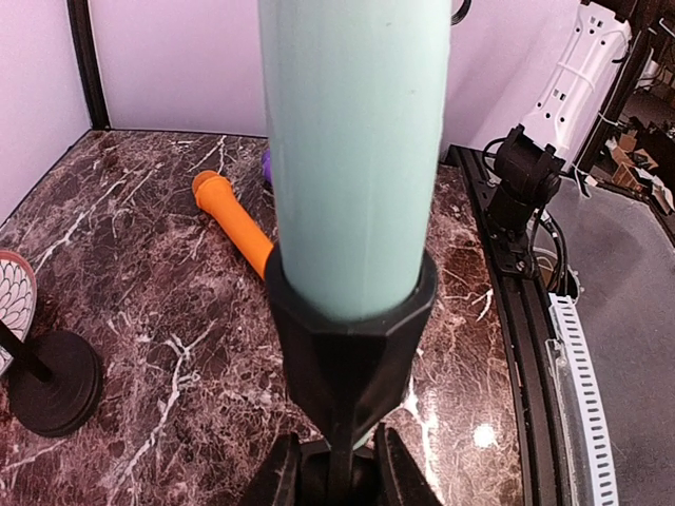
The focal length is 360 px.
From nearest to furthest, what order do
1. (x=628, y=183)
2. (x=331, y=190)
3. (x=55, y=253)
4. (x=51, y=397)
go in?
(x=331, y=190) → (x=51, y=397) → (x=55, y=253) → (x=628, y=183)

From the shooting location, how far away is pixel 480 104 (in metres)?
0.577

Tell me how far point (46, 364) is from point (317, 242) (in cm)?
35.6

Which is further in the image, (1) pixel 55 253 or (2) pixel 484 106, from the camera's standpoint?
(2) pixel 484 106

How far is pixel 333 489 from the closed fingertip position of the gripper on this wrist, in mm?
22

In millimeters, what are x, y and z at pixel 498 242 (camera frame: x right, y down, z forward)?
(231, -16, 457)

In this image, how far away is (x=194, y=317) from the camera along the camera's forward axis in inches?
13.66

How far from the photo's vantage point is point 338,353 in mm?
67

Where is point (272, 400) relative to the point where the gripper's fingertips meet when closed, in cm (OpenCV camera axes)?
(-5.2, 7.5, 20.9)

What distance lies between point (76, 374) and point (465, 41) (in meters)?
0.691

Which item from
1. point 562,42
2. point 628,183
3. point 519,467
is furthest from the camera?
point 628,183

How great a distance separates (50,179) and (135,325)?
361mm

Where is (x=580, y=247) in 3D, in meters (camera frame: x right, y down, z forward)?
(0.406, -0.012, 0.486)

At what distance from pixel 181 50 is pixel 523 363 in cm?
70.5

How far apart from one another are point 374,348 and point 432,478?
275 millimetres

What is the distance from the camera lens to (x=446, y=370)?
0.336 metres

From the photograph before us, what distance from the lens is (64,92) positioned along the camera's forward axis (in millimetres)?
510

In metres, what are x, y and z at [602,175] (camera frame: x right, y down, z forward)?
(2.240, -0.647, 2.320)

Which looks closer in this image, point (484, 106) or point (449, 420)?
point (449, 420)

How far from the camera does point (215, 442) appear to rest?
0.268 meters

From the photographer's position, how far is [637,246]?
0.516 meters

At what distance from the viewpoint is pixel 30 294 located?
305 mm

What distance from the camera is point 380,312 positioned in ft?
0.221

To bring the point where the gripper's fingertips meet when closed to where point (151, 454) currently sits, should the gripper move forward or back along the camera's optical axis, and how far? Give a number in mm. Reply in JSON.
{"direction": "forward", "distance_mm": 158}

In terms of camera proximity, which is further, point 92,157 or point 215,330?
point 92,157

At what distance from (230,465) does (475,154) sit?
62.9 centimetres

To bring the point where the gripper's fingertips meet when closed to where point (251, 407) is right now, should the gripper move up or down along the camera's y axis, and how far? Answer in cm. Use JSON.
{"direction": "down", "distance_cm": 8.0}
